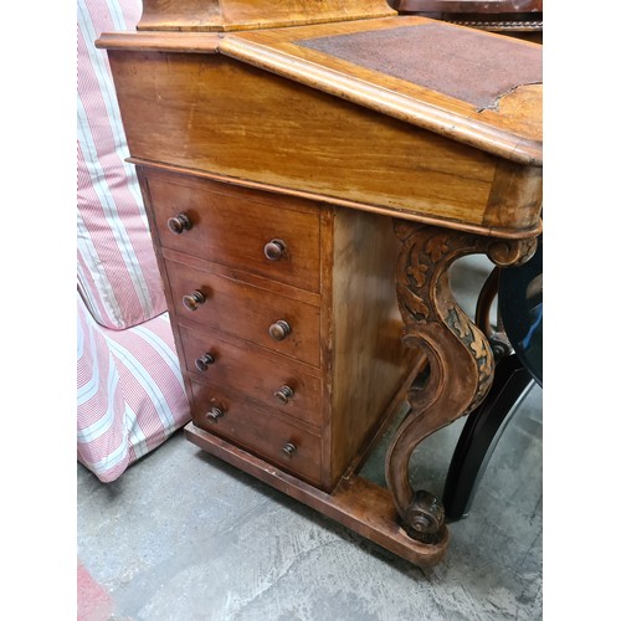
What is the true length of the desk side panel at 294,139, not its size in pixels?
49.0 centimeters.
Estimate depth: the desk side panel at 294,139.
72.7 centimeters.
